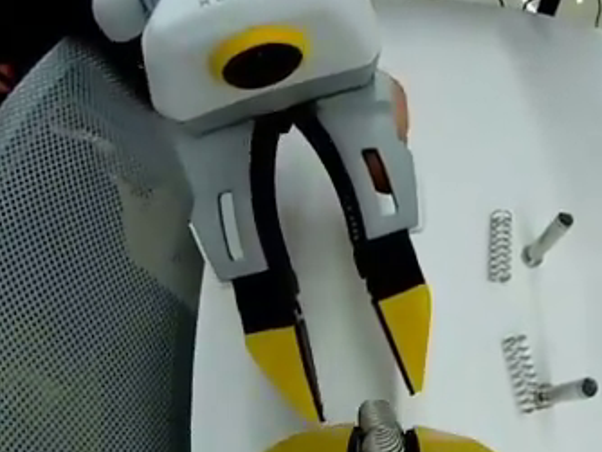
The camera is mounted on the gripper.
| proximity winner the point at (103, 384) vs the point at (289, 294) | the point at (289, 294) |
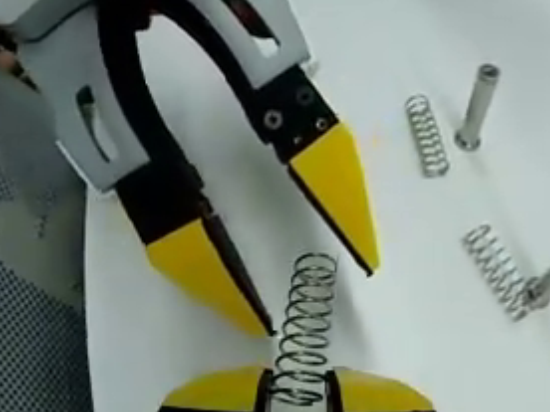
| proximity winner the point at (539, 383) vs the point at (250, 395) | the point at (250, 395) |
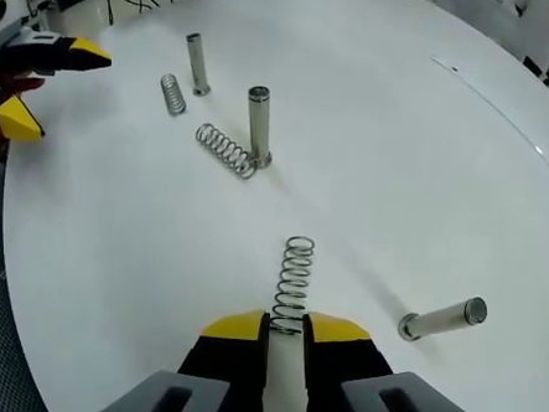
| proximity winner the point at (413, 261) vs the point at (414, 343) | the point at (414, 343) |
